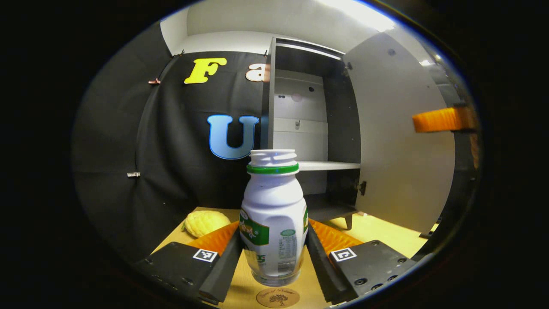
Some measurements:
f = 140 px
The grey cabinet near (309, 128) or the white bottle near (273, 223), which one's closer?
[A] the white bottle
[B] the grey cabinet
A
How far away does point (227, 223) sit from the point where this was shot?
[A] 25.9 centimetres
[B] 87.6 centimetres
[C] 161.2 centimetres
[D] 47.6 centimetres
D
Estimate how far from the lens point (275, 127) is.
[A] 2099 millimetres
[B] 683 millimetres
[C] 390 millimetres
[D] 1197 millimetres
B
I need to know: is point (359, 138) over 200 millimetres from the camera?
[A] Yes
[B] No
A
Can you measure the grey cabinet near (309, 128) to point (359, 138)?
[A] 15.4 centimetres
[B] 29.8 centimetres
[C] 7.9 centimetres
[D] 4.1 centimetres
B
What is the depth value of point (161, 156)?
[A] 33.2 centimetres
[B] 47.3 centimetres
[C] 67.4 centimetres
C
